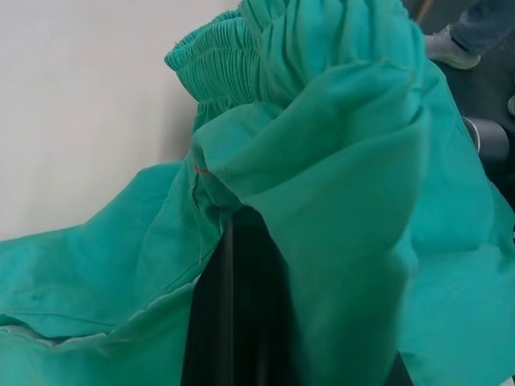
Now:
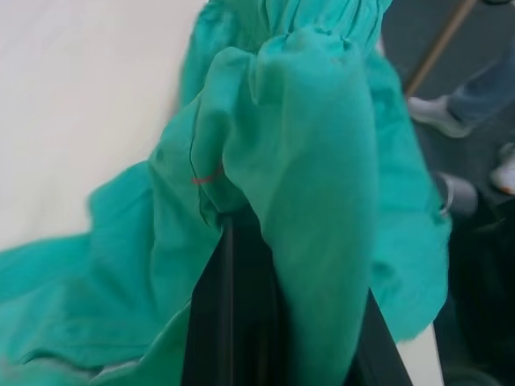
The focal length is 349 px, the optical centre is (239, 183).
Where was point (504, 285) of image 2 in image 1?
out of view
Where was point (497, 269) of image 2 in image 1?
out of view
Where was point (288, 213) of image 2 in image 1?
moved
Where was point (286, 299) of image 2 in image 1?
on the gripper
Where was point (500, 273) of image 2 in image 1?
out of view
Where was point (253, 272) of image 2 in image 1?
on the gripper
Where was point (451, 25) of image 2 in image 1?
out of view
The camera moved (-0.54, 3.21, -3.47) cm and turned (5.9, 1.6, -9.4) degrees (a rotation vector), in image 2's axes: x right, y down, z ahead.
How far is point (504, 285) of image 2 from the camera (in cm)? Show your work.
Match in image 1: out of view, so can't triangulate
Estimated depth: about 36.0 cm
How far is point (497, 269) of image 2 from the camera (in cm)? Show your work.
Match in image 1: out of view, so can't triangulate
Estimated depth: about 37.1 cm
